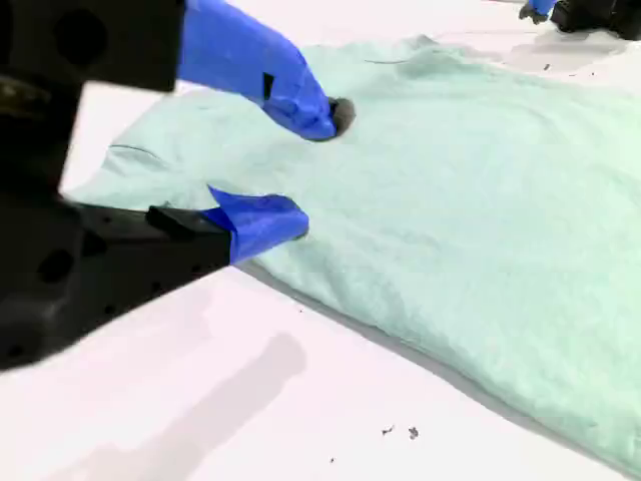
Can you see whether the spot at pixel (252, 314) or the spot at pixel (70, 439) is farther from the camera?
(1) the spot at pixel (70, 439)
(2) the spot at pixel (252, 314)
2
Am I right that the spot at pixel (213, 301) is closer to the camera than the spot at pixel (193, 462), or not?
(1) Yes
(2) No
2
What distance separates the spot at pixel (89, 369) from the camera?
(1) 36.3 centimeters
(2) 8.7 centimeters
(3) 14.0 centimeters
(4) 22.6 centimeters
3
